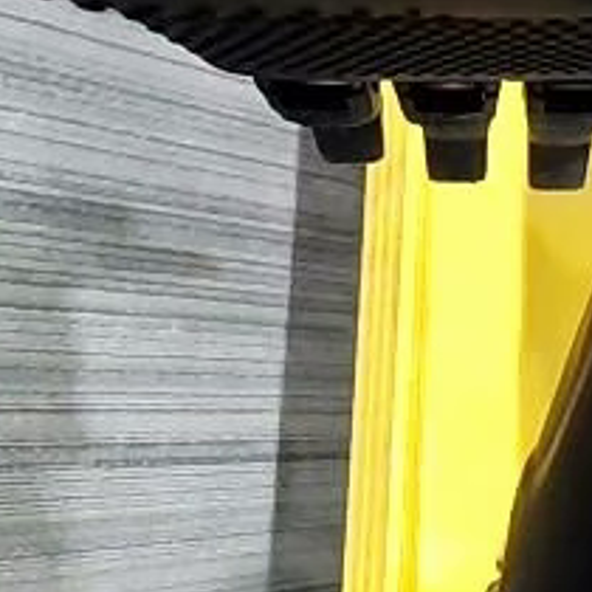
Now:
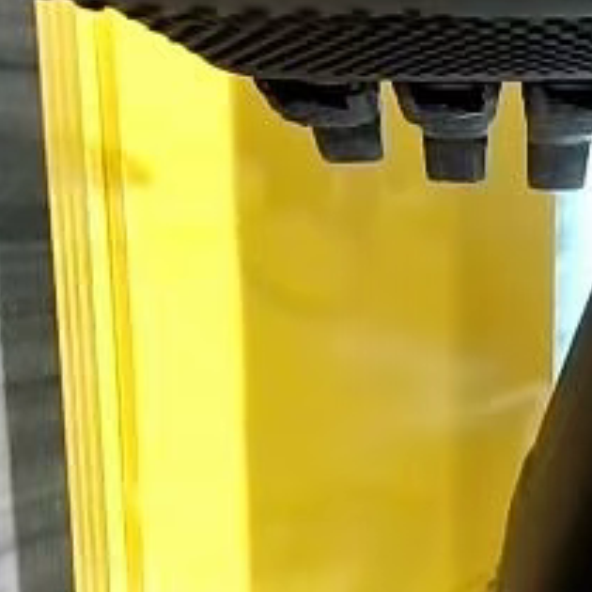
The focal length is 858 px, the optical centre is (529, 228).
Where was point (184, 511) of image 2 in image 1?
out of view
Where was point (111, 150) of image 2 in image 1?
[397, 586]
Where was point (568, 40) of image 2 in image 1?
on the gripper
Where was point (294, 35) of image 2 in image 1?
on the gripper
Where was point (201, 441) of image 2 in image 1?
out of view
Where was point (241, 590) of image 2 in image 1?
out of view
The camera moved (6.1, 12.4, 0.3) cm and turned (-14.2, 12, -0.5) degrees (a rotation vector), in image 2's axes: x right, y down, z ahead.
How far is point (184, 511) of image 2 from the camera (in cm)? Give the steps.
Same point in image 1: out of view, so can't triangulate
Depth ≈ 54.5 cm
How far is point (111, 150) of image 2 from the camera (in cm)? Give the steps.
Same point in image 1: (397, 586)
Lens distortion: small
Without the rotation = (397, 586) rotated by (14.2, -12, 0.5) degrees = (217, 365)
Shift in y = 365 - 150 = 215 px
Pixels from centre = 365 - 228 = 137 px
Depth = (focal length * move down - pixels from centre * move ahead) / shift = (858 * 12.4 - 137 * 0.3) / 215 = (10639.2 - 41.1) / 215 = 10598.1 / 215 = 49.3 cm
